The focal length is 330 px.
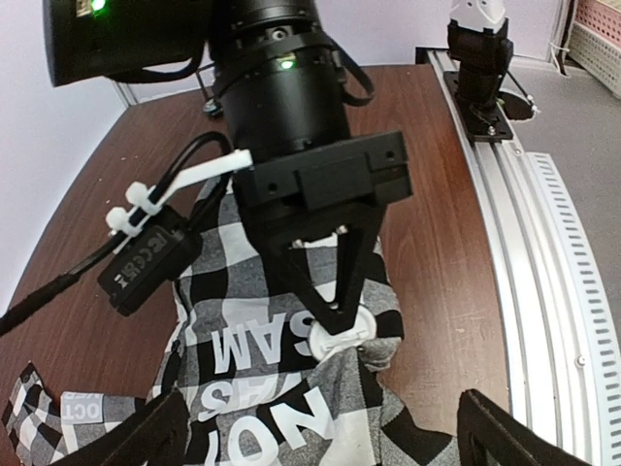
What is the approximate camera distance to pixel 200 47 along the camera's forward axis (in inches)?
4.09

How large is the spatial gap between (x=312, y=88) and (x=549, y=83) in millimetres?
609

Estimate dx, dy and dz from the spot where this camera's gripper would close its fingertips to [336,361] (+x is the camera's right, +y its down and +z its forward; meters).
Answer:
(0.008, 0.013, 0.082)

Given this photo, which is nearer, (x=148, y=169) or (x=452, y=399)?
(x=452, y=399)

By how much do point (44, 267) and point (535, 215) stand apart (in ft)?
2.30

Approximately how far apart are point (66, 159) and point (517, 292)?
800 millimetres

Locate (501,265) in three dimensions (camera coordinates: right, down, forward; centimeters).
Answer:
(18.1, 2.3, 29.1)

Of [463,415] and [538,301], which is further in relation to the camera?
[538,301]

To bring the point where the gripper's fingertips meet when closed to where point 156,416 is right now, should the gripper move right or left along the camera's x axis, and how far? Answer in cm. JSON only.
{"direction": "left", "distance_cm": 4.6}

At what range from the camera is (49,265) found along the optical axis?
1.321ft

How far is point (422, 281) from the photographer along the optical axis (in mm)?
298

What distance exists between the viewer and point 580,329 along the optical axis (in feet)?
0.77

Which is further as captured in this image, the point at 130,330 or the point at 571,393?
the point at 130,330

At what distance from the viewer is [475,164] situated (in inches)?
14.63

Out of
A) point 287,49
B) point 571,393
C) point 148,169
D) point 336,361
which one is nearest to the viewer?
point 287,49

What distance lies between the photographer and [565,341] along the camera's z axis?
9.18 inches

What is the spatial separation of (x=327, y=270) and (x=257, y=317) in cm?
6.7

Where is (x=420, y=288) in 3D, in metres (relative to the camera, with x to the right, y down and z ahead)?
(0.095, 0.043, 0.294)

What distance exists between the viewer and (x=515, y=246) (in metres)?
0.30

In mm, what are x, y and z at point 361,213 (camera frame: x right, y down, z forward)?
(19, -13, 148)

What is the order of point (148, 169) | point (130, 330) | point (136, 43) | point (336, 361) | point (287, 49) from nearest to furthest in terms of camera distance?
point (136, 43)
point (287, 49)
point (336, 361)
point (130, 330)
point (148, 169)

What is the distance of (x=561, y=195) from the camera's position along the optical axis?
32.3 cm

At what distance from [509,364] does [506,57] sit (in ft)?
1.21

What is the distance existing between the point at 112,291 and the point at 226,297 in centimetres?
14.6

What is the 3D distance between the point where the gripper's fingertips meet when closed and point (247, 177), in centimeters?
8.0

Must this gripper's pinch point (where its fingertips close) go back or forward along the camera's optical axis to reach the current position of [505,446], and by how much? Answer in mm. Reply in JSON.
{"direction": "back", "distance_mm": 32}

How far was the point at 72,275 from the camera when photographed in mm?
116
